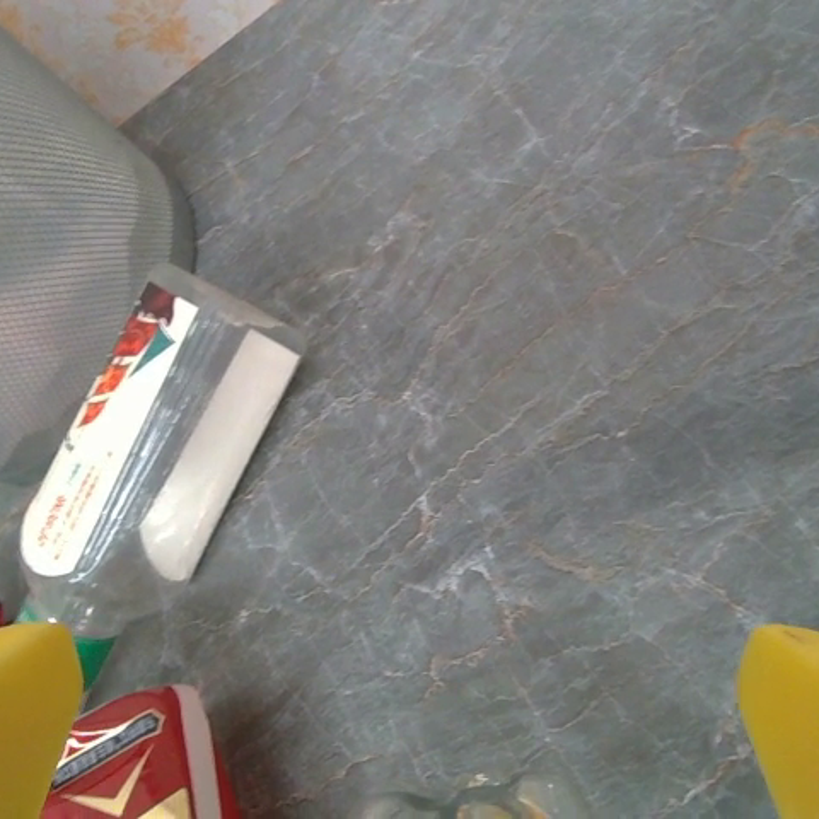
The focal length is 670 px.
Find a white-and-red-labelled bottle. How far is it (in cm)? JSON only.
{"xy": [169, 444], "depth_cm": 25.6}
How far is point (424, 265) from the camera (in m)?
0.287
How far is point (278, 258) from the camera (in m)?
0.333
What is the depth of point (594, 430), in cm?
22.7
